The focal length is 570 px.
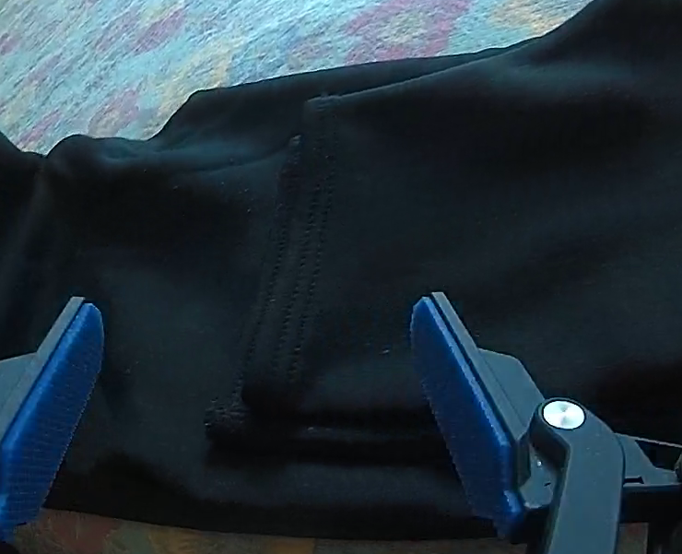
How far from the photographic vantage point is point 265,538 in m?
0.202

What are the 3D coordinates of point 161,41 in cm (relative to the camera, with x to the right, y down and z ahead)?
(-17.0, -22.3, 48.7)

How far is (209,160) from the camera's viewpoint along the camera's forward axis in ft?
0.931

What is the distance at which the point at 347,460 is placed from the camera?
184 mm

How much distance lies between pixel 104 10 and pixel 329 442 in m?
0.704

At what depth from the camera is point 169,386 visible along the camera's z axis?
23.0cm

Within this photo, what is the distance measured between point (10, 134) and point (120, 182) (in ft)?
1.338

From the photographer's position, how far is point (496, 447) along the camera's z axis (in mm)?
92

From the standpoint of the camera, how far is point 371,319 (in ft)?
0.651

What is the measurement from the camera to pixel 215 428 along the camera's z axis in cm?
20.2

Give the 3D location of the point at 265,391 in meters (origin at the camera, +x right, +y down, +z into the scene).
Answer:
(-0.025, 0.041, 0.198)

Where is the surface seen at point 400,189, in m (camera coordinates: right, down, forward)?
(0.023, -0.033, 0.216)

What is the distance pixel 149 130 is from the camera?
39.6cm

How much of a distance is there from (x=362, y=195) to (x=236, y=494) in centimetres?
12.4

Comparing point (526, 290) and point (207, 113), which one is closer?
point (526, 290)

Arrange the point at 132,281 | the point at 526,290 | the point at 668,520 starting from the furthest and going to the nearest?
the point at 132,281, the point at 526,290, the point at 668,520

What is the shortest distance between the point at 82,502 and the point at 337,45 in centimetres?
29.9

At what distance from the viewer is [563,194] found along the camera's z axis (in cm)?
18.2

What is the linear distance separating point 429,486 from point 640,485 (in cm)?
9.7

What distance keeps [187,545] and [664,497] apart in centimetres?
18.8

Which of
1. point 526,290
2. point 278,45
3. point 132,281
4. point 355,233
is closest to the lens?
point 526,290

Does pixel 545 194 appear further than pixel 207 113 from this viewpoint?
No

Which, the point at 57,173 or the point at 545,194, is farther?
the point at 57,173
